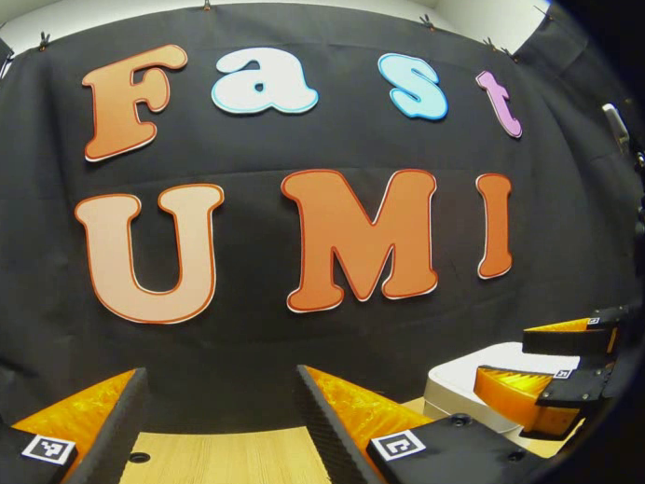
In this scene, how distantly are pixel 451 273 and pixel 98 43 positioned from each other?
109.2cm

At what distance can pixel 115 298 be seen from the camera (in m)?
0.454

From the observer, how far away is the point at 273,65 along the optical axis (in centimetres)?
57.7

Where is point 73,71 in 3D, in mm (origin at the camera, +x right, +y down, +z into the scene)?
(-553, -502, 425)

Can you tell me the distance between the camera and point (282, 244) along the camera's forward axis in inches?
21.93

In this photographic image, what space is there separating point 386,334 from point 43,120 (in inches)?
37.73

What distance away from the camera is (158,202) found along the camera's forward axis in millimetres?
486

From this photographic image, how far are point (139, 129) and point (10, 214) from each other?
1.153 ft

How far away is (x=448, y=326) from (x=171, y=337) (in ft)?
2.034

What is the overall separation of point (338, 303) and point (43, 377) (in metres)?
0.651

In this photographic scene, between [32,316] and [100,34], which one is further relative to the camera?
[100,34]

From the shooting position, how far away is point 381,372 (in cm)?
62.0

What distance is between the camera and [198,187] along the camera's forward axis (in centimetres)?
51.1

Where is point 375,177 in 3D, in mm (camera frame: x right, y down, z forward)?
(118, -151, 621)

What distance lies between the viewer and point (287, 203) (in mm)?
562

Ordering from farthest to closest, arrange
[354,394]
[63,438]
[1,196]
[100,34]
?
[100,34] > [1,196] > [354,394] > [63,438]

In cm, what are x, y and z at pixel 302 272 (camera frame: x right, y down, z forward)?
(-3.6, 6.5, 56.1)

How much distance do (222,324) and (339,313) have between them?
0.233 metres

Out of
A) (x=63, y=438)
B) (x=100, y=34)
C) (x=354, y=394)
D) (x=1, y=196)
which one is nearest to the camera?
(x=63, y=438)

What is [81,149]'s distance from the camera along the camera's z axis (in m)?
0.442

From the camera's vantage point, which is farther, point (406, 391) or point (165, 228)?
point (406, 391)

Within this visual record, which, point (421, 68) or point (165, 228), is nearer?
point (165, 228)

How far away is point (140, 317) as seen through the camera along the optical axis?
0.467 meters
